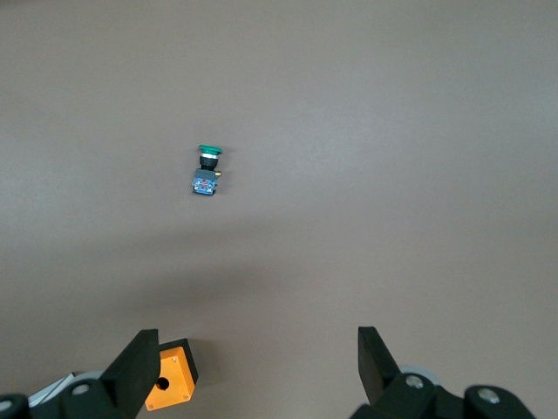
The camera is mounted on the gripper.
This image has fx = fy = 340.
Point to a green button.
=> x=207, y=168
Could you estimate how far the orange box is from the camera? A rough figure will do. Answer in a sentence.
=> I'd estimate 53 centimetres.
